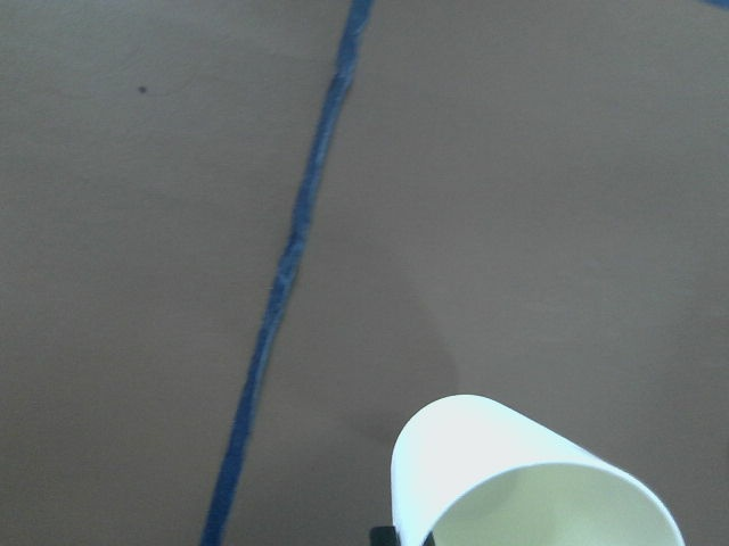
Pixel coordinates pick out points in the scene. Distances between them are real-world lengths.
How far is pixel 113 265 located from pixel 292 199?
3.44 inches

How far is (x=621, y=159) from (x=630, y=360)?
3.80 inches

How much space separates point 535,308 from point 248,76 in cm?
17.2

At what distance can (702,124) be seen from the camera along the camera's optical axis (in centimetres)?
25.3

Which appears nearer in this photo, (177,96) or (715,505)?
(177,96)

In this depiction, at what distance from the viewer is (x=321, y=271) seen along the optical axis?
0.813ft

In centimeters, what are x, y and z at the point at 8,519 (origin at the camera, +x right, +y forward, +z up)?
(-16.7, 24.6, -11.4)

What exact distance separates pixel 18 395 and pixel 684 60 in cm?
34.9

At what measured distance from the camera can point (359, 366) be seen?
251mm

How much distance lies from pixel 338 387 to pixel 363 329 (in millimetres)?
30

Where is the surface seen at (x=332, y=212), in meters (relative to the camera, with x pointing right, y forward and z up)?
(-0.015, 0.247, 0.030)

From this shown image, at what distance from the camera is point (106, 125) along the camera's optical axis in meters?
0.240

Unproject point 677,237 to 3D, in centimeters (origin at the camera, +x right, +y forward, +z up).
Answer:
(15.0, 25.5, 1.9)

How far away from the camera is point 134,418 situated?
0.247m

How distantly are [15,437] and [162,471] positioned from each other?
0.227ft

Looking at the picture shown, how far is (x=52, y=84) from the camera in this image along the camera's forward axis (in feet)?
0.781

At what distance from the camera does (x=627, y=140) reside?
0.825 ft

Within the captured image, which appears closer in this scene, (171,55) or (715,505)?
(171,55)

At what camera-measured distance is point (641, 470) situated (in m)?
0.260

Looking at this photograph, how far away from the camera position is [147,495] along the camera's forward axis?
24.9cm
